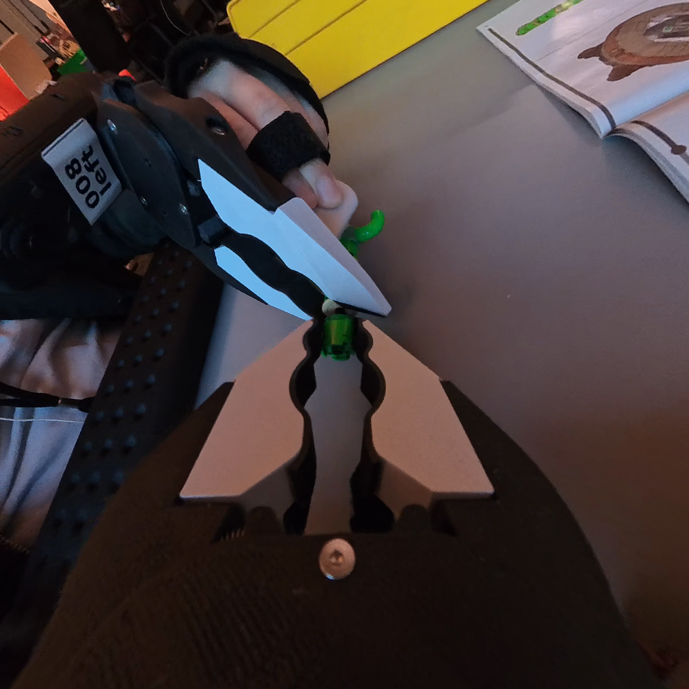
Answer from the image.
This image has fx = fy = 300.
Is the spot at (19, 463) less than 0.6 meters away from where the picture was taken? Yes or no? yes
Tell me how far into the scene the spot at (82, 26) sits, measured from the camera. 1.662 meters
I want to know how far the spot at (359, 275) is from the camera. 0.134 meters
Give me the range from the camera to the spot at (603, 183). 0.158 meters
